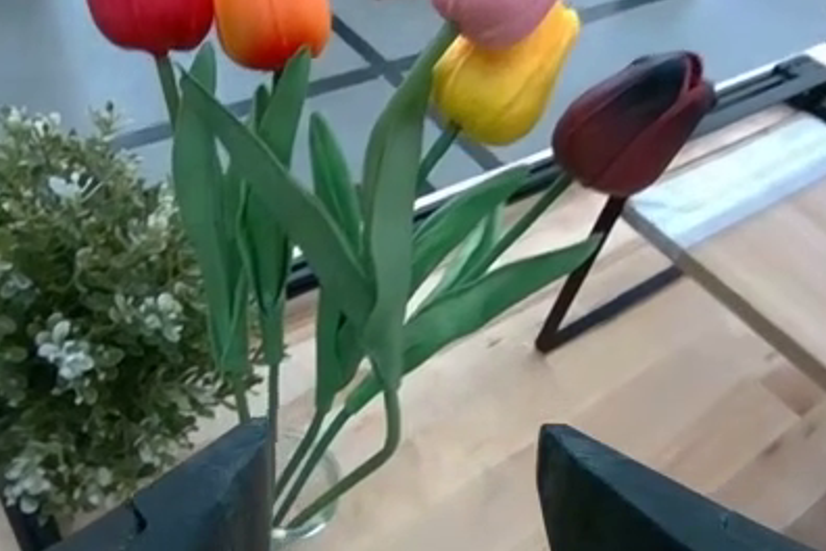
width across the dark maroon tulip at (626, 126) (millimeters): 30
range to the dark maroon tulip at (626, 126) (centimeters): 19
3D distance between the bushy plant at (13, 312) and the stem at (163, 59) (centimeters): 12
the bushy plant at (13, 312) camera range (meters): 0.26
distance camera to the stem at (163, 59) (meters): 0.19
